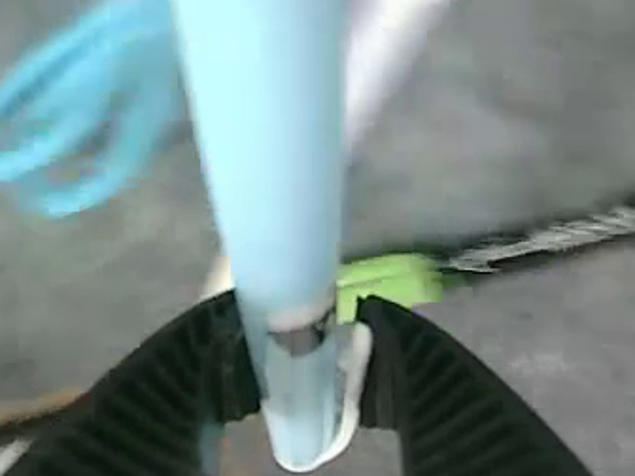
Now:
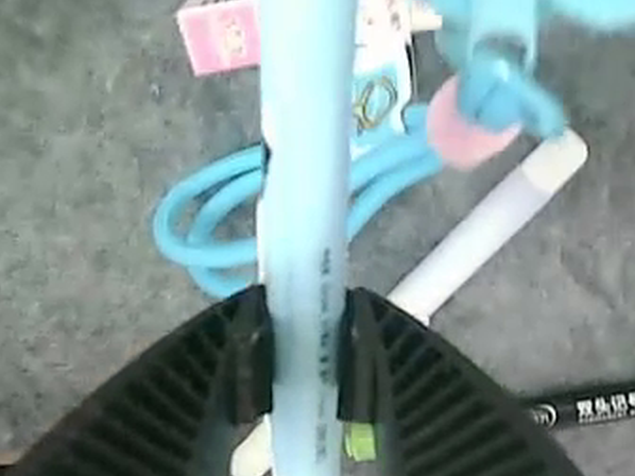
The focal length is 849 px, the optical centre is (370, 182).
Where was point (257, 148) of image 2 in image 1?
[69, 28]
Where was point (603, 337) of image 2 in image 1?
[556, 174]
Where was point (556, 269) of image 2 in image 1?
[472, 102]
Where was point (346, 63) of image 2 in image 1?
moved
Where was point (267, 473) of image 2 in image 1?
hidden
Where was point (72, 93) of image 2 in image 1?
out of view
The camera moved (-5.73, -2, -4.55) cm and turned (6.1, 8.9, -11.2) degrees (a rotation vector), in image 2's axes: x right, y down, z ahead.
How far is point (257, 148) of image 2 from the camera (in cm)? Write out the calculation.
Match in image 1: (69, 28)
Lens distortion: small
Without the rotation = (69, 28) rotated by (-6.1, -8.9, 11.2) degrees = (-52, 41)
Parallax in x = -52 - 257 = -309 px
Pixels from centre = -52 - 370 = -422 px
Depth = (focal length * move right - pixels from centre * move ahead) / parallax = (849 * (-5.73) - (-422) * (-4.55)) / (-309) = (-4864.77 - 1920.1) / (-309) = -6784.87 / (-309) = 22.0 cm
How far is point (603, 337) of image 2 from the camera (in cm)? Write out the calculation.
Match in image 1: (556, 174)
Lens distortion: small
Without the rotation = (556, 174) rotated by (-6.1, -8.9, 11.2) degrees = (412, 287)
Parallax in x = 412 - 603 = -191 px
Pixels from centre = 412 - 370 = 42 px
Depth = (focal length * move right - pixels from centre * move ahead) / parallax = (849 * (-5.73) - 42 * (-4.55)) / (-191) = (-4864.77 - (-191.1)) / (-191) = -4673.67 / (-191) = 24.5 cm
